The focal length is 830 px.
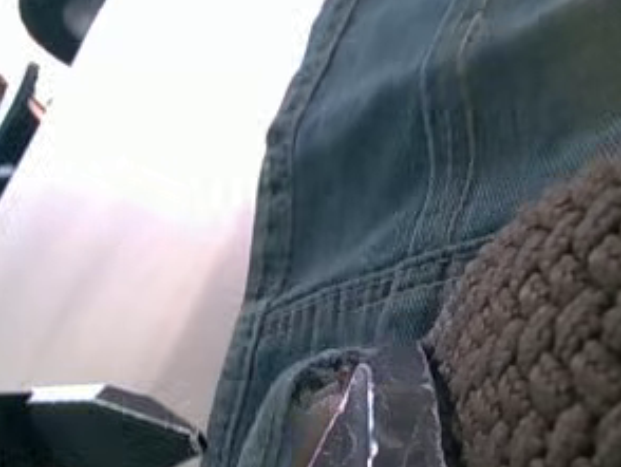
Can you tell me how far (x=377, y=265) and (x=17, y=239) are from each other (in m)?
0.351

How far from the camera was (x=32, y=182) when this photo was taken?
0.537 m

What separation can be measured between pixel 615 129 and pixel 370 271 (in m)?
0.071

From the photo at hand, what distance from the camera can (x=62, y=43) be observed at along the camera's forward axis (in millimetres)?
1211

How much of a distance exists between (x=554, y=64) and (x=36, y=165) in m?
0.434

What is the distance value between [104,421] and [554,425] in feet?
0.499

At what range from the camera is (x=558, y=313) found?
67mm

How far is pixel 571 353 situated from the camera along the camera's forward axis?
6.3cm

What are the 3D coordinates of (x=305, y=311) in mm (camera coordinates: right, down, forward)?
(-1, 20, 217)

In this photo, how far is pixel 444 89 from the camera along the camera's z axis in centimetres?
21.4

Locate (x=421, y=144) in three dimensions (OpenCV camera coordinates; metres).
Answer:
(0.029, -0.023, 0.213)

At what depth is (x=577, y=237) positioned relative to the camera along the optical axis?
69 mm

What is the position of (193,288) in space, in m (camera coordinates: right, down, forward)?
(-0.039, 0.019, 0.287)

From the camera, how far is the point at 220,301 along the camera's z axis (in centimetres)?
26.8

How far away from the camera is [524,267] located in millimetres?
74

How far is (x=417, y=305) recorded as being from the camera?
181mm
